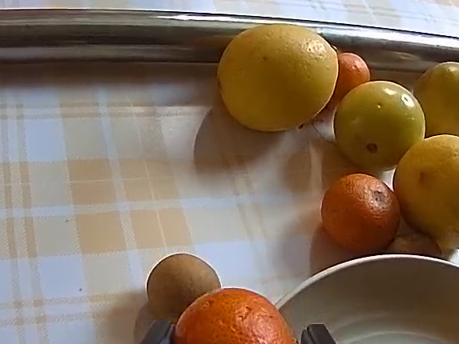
The plate located at (436, 315) appears at a camera distance of 25.9 cm.
The large yellow lemon located at (275, 73) appears at a camera distance of 27.6 cm.
Width-wise, the large yellow lemon located at (275, 73) comes in at 5.8 cm.
